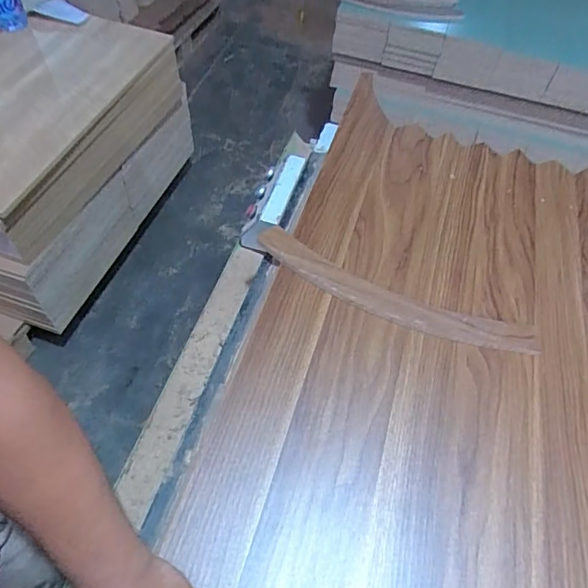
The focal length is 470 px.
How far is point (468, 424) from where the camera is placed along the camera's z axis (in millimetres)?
614

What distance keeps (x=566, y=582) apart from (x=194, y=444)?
1.479 feet

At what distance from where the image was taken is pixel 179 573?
0.486 m

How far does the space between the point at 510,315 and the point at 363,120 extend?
1.626ft

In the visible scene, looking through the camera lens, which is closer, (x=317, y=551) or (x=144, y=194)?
(x=317, y=551)

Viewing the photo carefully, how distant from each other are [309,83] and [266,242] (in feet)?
7.394

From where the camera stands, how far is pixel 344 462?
0.572 meters

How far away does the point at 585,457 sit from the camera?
60.0cm

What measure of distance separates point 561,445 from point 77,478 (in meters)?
0.570

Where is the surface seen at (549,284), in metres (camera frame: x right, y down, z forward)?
(0.405, -0.014, 0.745)

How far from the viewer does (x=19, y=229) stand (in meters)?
1.113

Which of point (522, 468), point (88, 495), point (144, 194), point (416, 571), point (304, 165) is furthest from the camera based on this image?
point (144, 194)

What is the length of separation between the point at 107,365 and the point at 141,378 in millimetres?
117

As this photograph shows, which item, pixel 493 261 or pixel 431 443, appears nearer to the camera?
pixel 431 443

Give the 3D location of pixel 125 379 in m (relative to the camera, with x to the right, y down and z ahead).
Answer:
(-0.556, 0.283, 1.549)

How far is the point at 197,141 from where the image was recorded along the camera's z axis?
206.4cm

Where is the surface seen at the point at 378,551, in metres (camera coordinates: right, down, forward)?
(0.093, 0.286, 0.522)

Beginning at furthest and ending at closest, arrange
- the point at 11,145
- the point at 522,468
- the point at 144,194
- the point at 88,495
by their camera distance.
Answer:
the point at 144,194, the point at 11,145, the point at 522,468, the point at 88,495

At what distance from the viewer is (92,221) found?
1.453m

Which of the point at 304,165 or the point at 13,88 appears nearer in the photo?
the point at 304,165

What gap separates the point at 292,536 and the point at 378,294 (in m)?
0.351

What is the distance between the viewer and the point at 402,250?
779 millimetres

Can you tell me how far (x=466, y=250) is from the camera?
0.797 m
